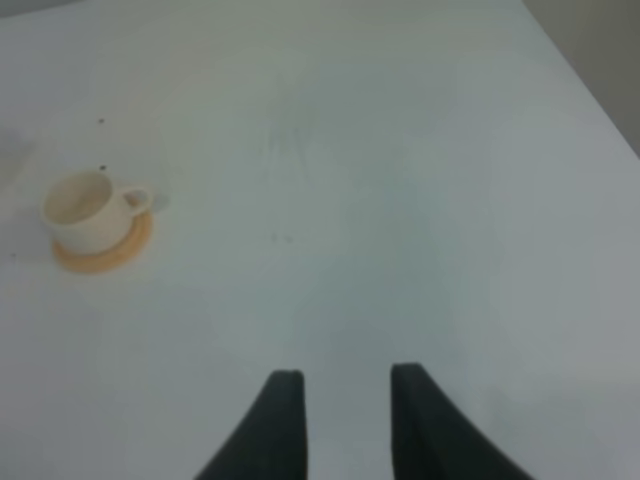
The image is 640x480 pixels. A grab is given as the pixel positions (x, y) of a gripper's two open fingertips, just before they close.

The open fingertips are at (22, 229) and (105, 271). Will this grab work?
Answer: No

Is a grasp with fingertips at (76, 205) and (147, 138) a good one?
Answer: No

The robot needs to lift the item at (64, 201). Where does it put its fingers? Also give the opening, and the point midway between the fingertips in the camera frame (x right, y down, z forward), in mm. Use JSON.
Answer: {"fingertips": [[56, 259], [129, 184]], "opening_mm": 84, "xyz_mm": [-176, -16, 474]}

